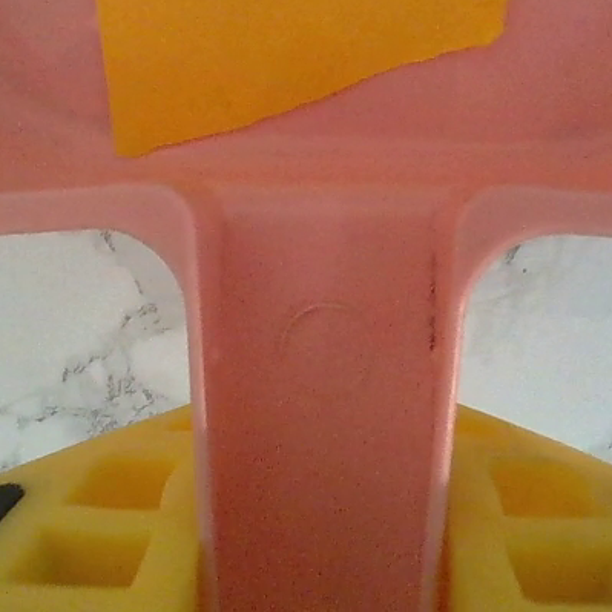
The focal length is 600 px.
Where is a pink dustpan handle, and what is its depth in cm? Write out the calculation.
Pixel: (327, 339)
Edge pixels: (194, 399), (453, 399)
Span in the image = 453 − 194 = 259 px
True span ≈ 2.5 cm
Depth = focal length × true span ÷ span in the image = 600 × 2.5 ÷ 259 = 5.8 cm
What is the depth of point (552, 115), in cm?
8.9
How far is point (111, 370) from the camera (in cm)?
13.4
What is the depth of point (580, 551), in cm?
5.8
